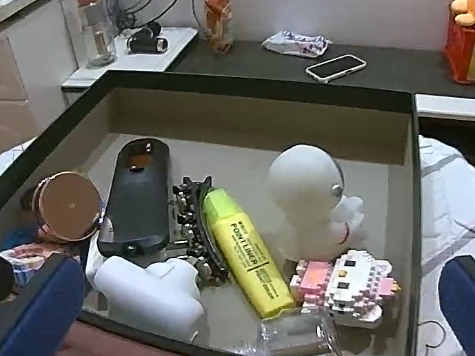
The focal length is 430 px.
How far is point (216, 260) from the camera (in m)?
0.254
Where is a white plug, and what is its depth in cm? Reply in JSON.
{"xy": [150, 290], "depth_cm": 19.4}
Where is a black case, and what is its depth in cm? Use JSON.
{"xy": [136, 197], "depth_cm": 27.4}
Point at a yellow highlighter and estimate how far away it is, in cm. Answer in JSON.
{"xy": [247, 253], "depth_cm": 25.3}
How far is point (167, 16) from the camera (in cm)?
135.7
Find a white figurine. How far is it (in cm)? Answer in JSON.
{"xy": [312, 197], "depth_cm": 23.2}
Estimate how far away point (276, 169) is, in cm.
24.0
